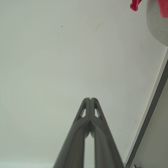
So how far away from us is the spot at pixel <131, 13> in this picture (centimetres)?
54.0 cm.
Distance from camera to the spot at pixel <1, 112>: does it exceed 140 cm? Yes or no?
No.
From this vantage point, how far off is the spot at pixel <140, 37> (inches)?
22.8 in.
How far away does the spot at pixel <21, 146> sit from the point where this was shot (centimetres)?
87.0 cm.
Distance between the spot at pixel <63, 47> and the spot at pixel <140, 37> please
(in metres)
0.369 m.
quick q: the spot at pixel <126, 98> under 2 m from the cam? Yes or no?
Yes.
